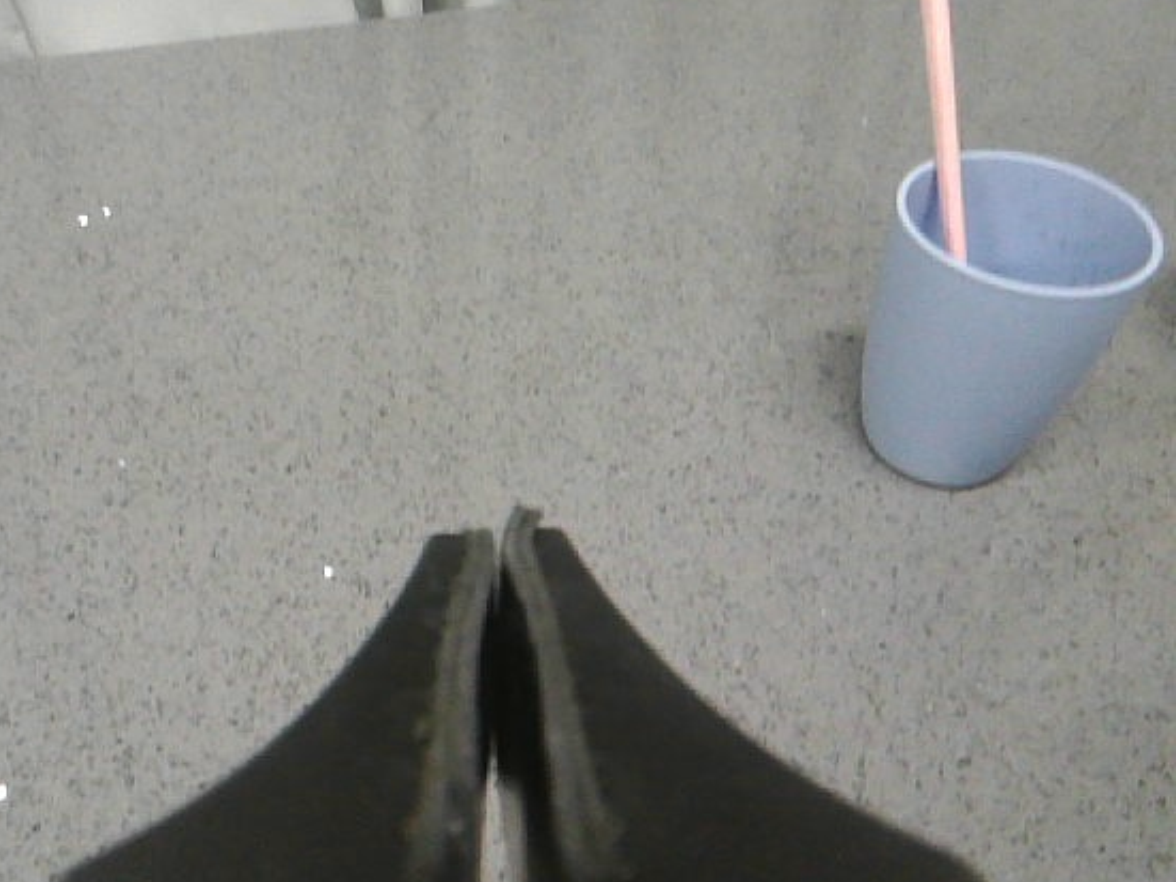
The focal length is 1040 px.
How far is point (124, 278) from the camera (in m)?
0.474
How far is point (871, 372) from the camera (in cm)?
37.2
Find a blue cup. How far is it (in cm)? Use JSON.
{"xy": [984, 340], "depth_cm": 32.1}
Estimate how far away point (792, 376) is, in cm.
42.8
